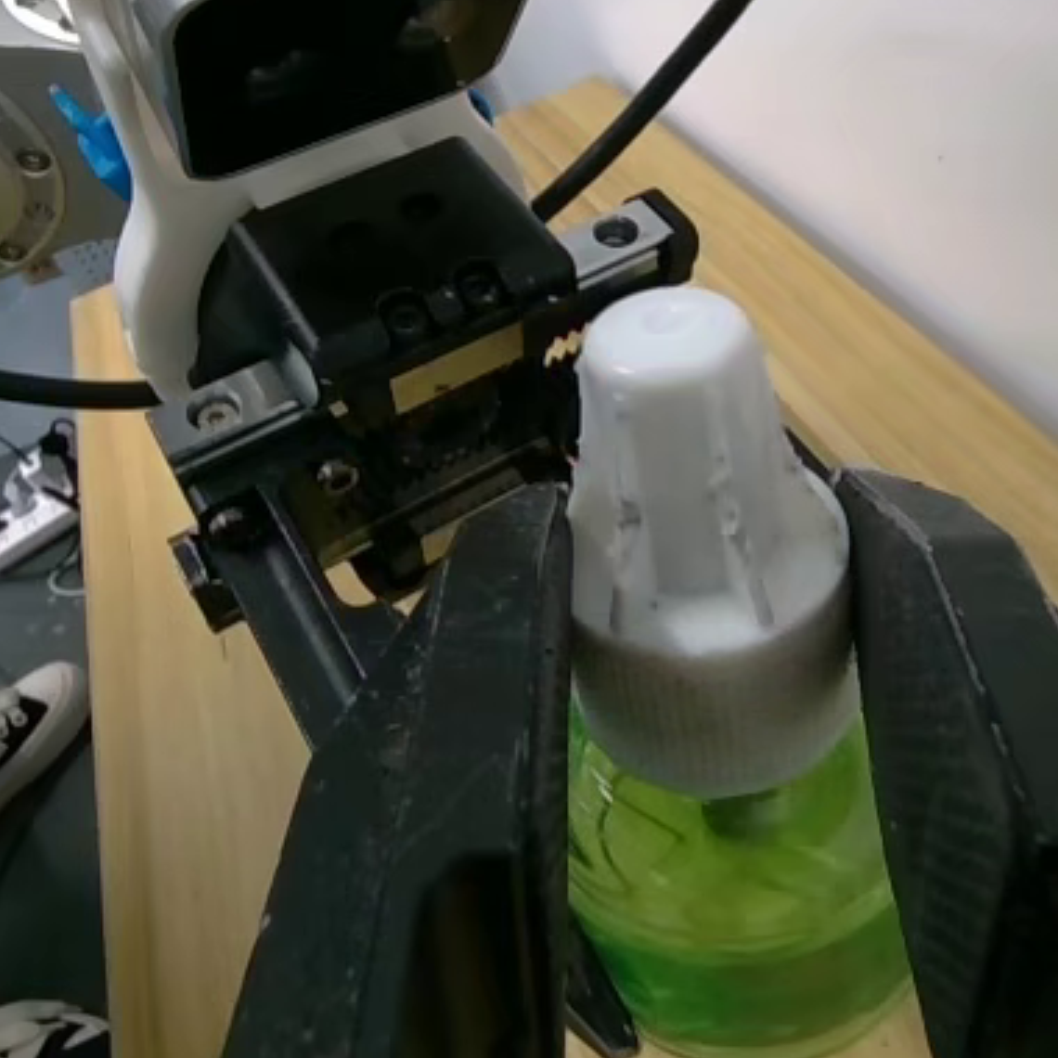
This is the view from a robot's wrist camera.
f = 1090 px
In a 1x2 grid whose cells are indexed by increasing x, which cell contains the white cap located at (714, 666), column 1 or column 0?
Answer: column 1
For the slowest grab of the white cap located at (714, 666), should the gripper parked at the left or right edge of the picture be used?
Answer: left
